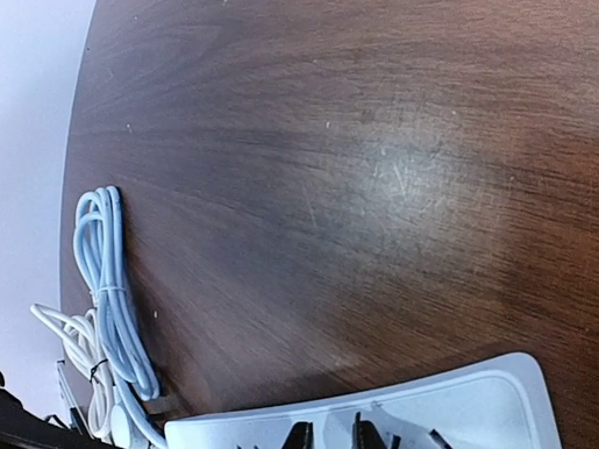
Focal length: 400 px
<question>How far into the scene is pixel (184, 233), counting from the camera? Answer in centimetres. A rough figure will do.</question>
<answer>Roughly 22 centimetres.</answer>
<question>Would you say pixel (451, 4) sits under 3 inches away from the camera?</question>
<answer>Nope.</answer>
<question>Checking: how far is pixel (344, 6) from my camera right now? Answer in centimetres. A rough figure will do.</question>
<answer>Roughly 14 centimetres.</answer>
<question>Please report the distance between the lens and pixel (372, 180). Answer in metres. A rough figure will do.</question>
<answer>Roughly 0.13 metres.</answer>
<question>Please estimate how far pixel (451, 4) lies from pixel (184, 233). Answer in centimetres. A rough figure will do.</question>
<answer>Roughly 18 centimetres.</answer>
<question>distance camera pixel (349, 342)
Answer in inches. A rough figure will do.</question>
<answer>Roughly 5 inches.</answer>
